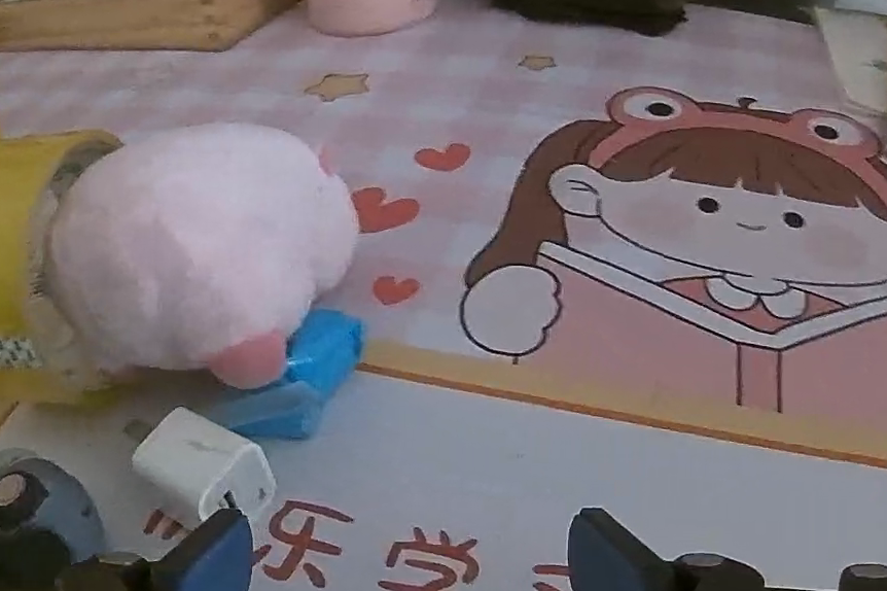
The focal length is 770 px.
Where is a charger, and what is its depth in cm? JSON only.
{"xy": [205, 465], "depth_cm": 19.4}
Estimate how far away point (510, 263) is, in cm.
27.9
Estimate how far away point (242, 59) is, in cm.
44.7
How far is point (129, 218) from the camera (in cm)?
18.9
